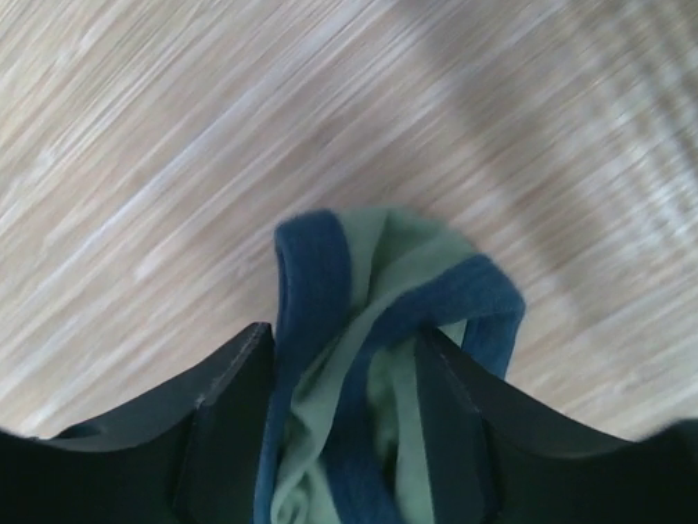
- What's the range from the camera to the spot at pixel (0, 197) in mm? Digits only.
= 193
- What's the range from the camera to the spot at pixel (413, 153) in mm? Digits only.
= 155
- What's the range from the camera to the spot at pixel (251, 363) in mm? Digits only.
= 113
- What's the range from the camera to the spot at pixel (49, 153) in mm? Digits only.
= 185
